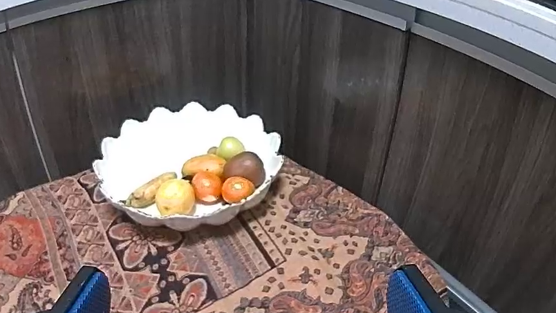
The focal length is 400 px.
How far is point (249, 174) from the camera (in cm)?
57.7
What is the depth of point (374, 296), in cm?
44.8
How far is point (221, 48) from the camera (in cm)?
77.7
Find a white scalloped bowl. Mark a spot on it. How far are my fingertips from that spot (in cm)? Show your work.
Where the fingertips would meet: at (250, 268), depth ≈ 12.9 cm
White scalloped bowl: at (150, 147), depth ≈ 66.1 cm
Ahead = object depth − fingertip depth = 66.1 − 12.9 = 53.2 cm
Right of the fingertips ≈ -16.4 cm
Down from the fingertips ≈ -5.5 cm
Straight-line distance = √(ahead² + right² + down²) = √(53.2² + (-16.4)² + (-5.5)²) = 55.9 cm
